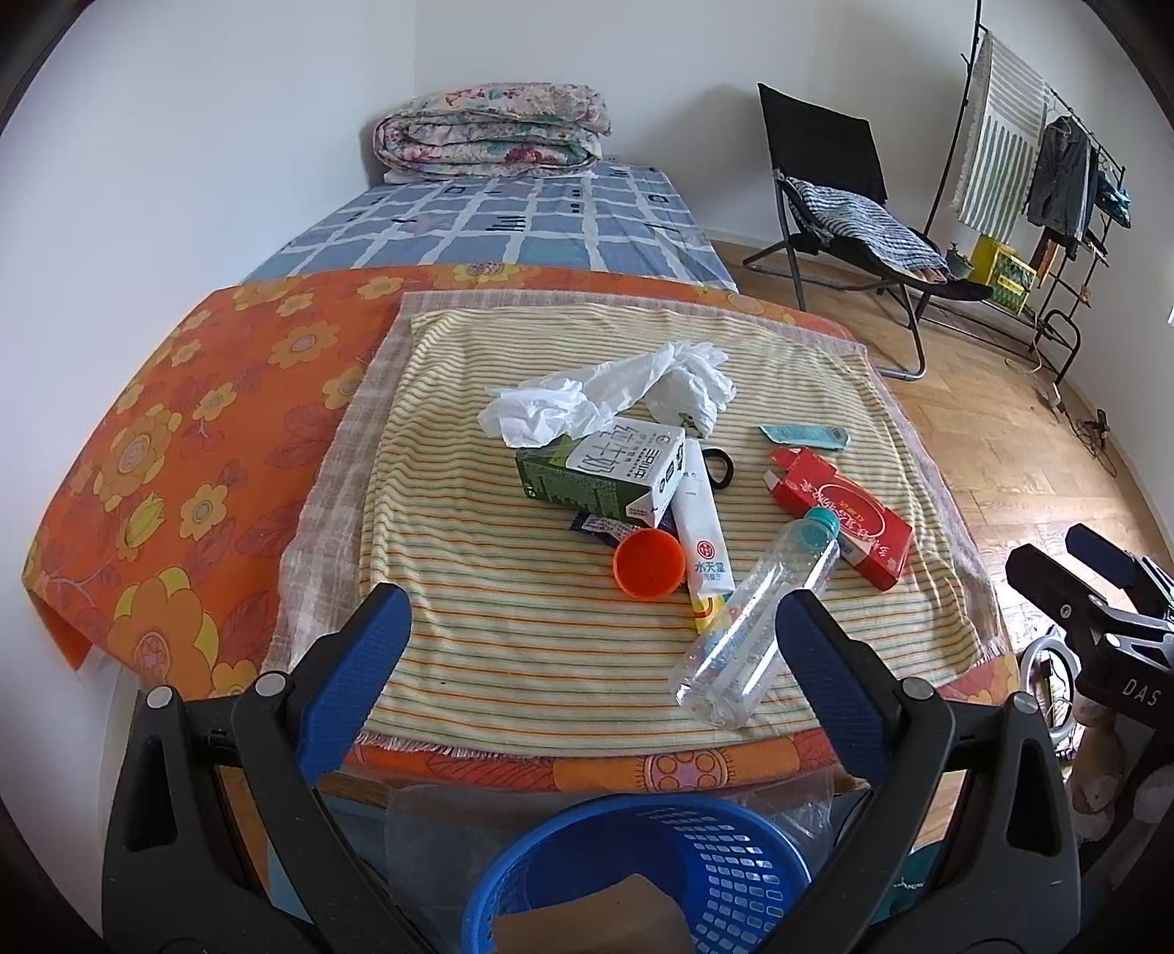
The striped cloth near (527, 654) reaches the red carton near (874, 538) after moving, by the camera's directions, 274 mm to the right, 56 mm up and 57 mm forward.
compared to the red carton near (874, 538), the orange cap near (650, 558) is more to the left in this shot.
Since the white tube won't move, the red carton near (874, 538) must go to the left in the image to meet it.
